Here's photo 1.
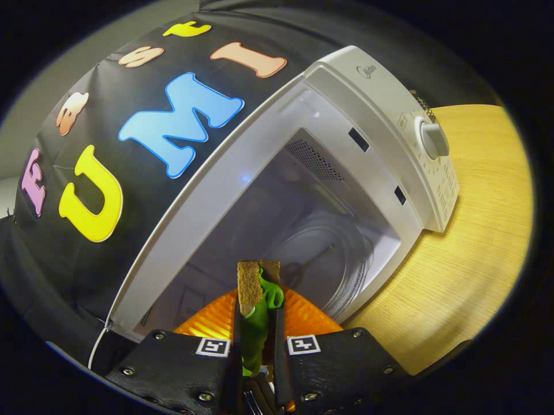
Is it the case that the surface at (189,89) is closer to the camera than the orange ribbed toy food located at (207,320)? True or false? false
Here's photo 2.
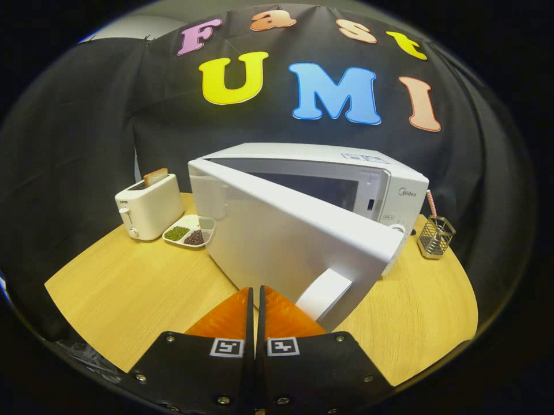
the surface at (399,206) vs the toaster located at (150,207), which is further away the toaster located at (150,207)
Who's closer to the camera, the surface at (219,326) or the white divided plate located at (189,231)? the surface at (219,326)
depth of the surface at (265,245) around 18.2 cm
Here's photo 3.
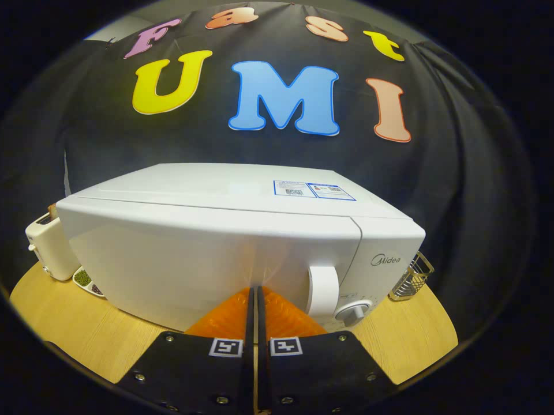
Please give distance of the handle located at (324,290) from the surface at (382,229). around 6.7 cm
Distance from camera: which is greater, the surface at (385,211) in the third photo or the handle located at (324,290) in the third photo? the surface at (385,211) in the third photo
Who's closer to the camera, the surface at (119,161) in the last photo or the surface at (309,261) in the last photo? the surface at (309,261) in the last photo
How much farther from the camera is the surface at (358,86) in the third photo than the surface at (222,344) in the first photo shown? 40.4 cm
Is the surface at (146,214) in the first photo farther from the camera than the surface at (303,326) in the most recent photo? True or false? true
